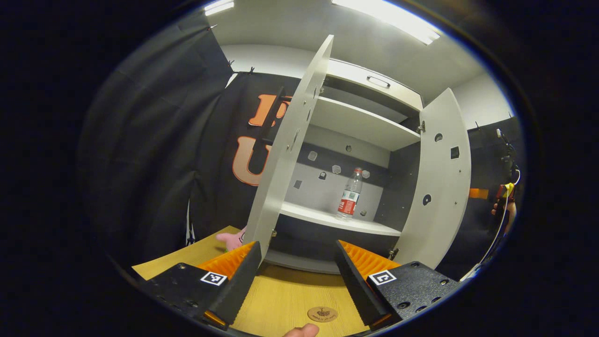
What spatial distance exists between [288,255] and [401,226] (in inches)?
18.12

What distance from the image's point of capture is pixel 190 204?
80.1 centimetres

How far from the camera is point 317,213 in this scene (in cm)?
55.5

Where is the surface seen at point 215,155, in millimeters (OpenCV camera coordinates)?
(-549, -115, 883)

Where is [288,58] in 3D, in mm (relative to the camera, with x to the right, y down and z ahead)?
(-100, -1218, 1035)

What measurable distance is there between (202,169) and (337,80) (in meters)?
0.964

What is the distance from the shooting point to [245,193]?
915 millimetres

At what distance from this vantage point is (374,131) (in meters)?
0.586

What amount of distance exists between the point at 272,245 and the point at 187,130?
829 millimetres

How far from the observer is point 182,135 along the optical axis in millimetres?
635

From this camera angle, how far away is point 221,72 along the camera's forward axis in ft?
2.510

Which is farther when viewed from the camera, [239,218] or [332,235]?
[239,218]

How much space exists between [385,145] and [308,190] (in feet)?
1.563

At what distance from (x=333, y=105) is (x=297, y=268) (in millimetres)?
683

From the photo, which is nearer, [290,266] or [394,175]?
[290,266]

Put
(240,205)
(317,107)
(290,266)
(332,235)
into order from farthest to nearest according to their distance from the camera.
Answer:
(240,205), (332,235), (317,107), (290,266)

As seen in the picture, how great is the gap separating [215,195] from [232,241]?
0.546 metres

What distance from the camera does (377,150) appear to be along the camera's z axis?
72.7 centimetres

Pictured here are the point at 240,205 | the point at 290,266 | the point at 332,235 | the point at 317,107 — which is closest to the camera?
the point at 290,266

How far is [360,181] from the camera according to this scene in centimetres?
52.3

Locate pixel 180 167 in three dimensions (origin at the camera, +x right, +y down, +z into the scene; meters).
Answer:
(-0.685, -0.021, 0.669)

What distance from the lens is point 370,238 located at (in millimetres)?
598

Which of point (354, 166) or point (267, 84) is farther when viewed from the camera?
point (267, 84)
